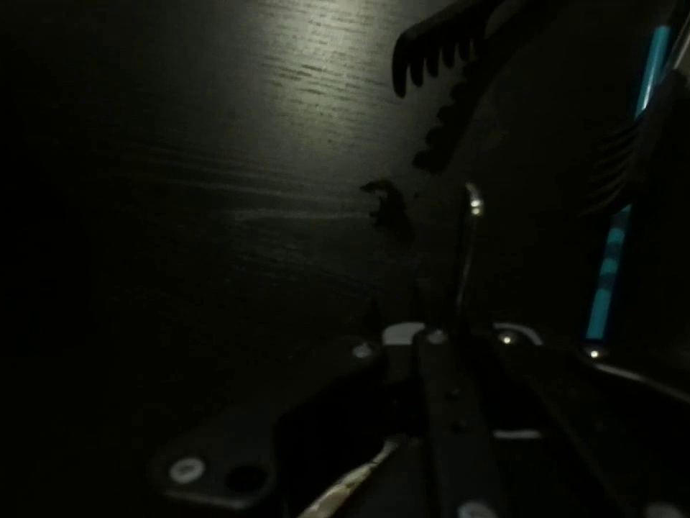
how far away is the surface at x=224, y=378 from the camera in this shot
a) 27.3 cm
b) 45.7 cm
a

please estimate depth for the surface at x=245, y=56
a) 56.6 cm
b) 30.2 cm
b

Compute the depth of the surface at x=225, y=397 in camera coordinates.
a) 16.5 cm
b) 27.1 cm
b

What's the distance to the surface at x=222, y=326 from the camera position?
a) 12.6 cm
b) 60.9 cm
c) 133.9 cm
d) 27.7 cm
d

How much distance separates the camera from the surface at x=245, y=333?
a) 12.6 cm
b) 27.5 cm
b

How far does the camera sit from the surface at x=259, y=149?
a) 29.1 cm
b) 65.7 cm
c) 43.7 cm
a

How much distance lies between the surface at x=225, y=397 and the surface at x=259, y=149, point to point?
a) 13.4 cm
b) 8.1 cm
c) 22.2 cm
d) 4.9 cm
a

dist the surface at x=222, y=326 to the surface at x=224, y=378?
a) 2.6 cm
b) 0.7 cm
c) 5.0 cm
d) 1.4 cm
a

